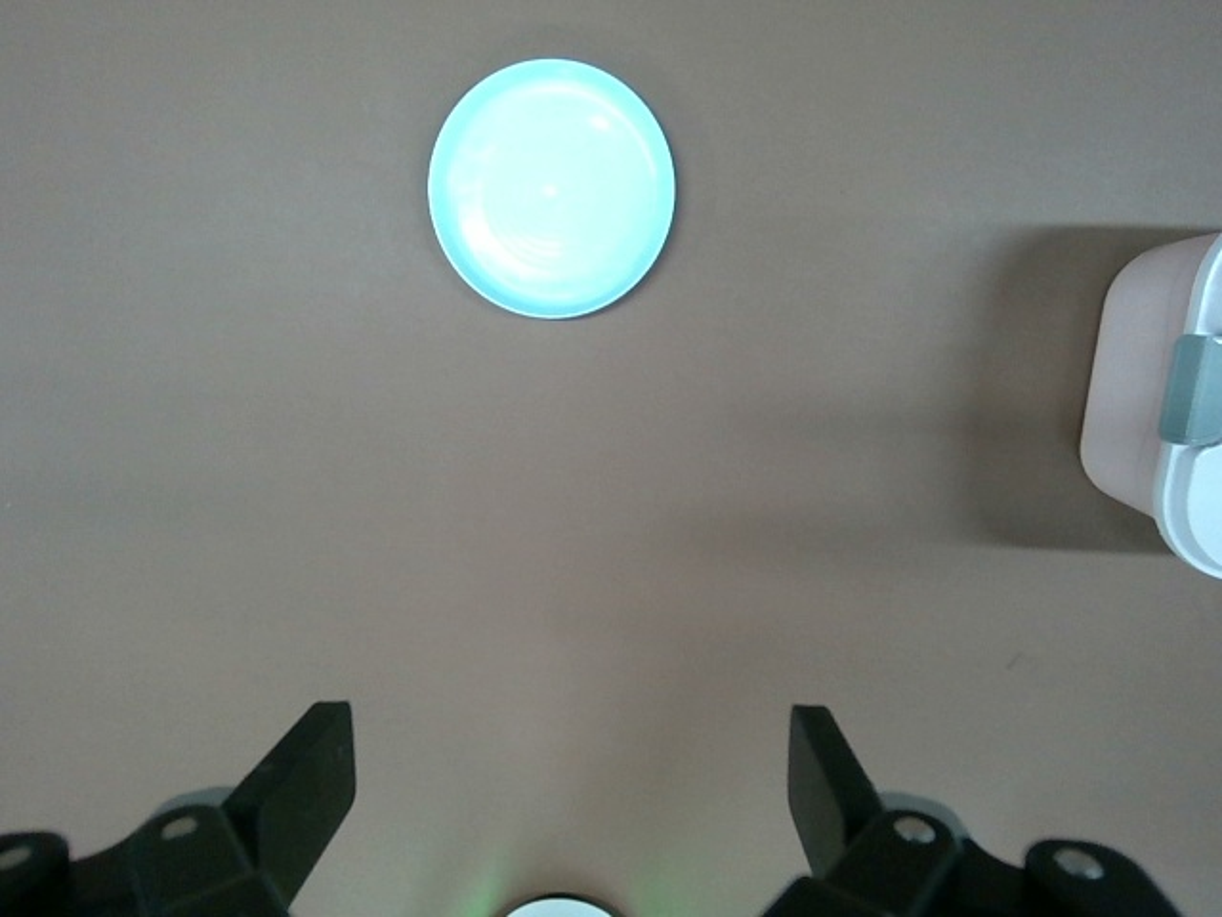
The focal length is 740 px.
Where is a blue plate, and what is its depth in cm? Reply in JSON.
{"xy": [554, 167], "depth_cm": 56.1}
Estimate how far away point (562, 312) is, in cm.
57.5
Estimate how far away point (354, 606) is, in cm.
64.7
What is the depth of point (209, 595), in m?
0.649
